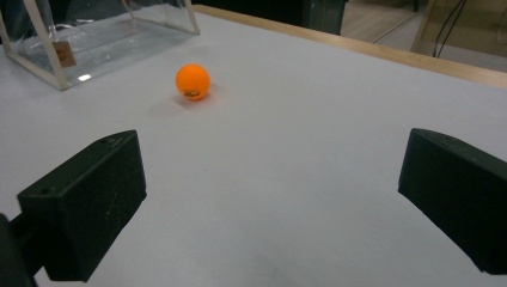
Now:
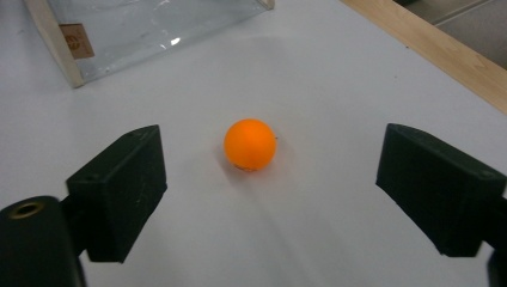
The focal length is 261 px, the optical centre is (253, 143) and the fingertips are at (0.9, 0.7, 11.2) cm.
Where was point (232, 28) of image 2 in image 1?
[173, 47]
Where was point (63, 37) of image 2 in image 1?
[55, 51]
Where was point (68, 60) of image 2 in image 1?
[58, 68]
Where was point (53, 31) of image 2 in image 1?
[48, 47]
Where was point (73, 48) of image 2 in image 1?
[61, 59]
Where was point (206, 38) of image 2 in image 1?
[156, 53]
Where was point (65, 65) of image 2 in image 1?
[55, 73]
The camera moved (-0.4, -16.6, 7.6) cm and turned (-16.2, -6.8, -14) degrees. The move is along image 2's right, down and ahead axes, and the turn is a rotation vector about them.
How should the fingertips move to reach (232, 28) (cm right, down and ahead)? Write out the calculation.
Match in image 1: (173, 47)
Lens distortion: small
Without the rotation = (173, 47) rotated by (16.2, 6.8, 14) degrees = (234, -61)
Disparity in y = -61 - 28 = -89 px
Pixels from centre = -61 - 143 = -204 px
Depth = (focal length · move down - pixels from centre · move ahead) / disparity = (261 · (-16.6) - (-204) · 7.6) / (-89) = (-4332.6 - (-1550.4)) / (-89) = -2782.2 / (-89) = 31.3 cm
Right of the camera ≈ -2.5 cm
Down from the camera ≈ -13.9 cm
From the fingertips = (right, down, depth) - fingertips = (-2.5, -13.9, 31.3) - (0.9, 0.7, 11.2) = (-3.4, -14.6, 20.1) cm
Between the fingers? no
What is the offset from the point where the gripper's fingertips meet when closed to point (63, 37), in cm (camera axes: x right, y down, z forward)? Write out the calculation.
Match in image 1: (55, 51)
Lens distortion: small
Without the rotation = (55, 51) rotated by (16.2, 6.8, 14) degrees = (109, -81)
Disparity in y = -81 - 37 = -118 px
Pixels from centre = -81 - 143 = -224 px
Depth = (focal length · move down - pixels from centre · move ahead) / disparity = (261 · (-16.6) - (-224) · 7.6) / (-118) = (-4332.6 - (-1702.4)) / (-118) = -2630.2 / (-118) = 22.3 cm
Right of the camera ≈ -16.4 cm
Down from the camera ≈ -9.1 cm
From the fingertips = (right, down, depth) - fingertips = (-16.4, -9.1, 22.3) - (0.9, 0.7, 11.2) = (-17.3, -9.8, 11.1) cm
Between the fingers? no
